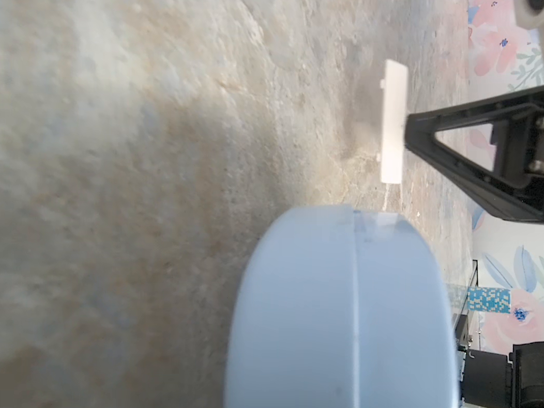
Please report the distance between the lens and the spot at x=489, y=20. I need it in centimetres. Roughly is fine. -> Somewhere near 58 cm.
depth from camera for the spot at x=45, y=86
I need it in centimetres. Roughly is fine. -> I'd estimate 8 cm.
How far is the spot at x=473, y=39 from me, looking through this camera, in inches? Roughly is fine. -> It's roughly 24 in from the lens.
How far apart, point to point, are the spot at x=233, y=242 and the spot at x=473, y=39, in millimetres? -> Roughly 697 mm in a straight line.
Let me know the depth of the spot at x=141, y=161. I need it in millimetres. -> 95 mm.
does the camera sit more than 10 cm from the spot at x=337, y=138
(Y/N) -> Y
